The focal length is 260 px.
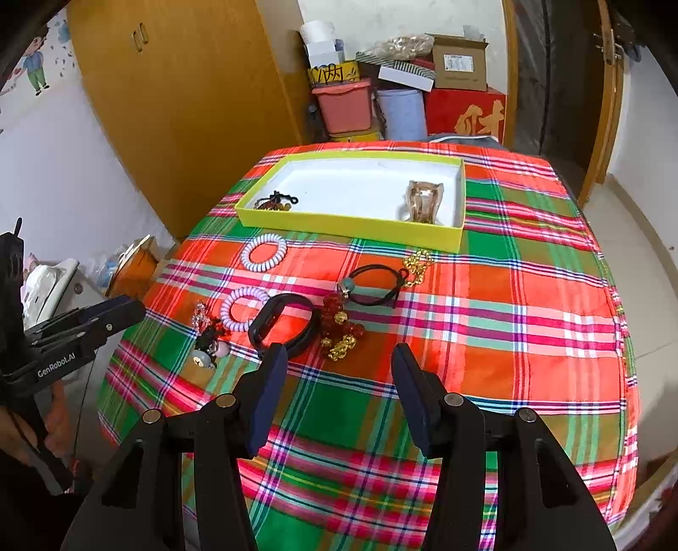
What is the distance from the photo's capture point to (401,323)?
209mm

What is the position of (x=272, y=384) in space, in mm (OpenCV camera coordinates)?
(-25, 39, 94)

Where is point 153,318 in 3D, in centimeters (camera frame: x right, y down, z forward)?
(-23.6, 4.2, 27.2)

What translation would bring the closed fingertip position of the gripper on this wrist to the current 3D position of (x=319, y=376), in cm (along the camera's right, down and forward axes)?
(-1.5, 3.5, 6.6)

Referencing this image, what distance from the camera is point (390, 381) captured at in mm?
181

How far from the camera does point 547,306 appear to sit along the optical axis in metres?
0.182

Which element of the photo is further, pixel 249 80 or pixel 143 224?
pixel 143 224

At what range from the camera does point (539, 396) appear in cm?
14.2

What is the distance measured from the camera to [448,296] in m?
0.214

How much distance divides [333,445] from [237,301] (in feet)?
0.564

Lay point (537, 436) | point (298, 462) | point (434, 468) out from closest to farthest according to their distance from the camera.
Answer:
point (537, 436) < point (434, 468) < point (298, 462)

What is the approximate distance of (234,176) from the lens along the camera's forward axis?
85.7cm

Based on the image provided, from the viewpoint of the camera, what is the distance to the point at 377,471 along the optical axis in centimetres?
14.3

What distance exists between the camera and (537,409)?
136mm

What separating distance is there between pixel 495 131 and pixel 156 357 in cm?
140.4

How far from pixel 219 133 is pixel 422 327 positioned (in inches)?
34.54

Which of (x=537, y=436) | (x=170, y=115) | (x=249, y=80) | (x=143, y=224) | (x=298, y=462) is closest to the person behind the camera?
(x=537, y=436)

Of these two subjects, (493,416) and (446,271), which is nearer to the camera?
(493,416)

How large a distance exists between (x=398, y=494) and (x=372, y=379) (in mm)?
90

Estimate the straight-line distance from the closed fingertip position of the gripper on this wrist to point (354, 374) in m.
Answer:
0.070

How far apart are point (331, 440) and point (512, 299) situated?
0.192 m

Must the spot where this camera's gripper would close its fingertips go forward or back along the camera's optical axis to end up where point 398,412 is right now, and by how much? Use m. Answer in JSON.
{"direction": "forward", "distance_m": 0.037}

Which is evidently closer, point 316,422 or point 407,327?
point 316,422

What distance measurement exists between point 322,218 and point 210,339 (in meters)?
0.168

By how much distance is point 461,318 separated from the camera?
0.199 m

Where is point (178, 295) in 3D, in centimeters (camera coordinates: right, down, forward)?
(-20.1, 1.3, 28.6)

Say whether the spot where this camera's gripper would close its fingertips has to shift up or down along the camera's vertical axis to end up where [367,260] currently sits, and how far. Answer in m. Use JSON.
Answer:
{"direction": "up", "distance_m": 0.061}
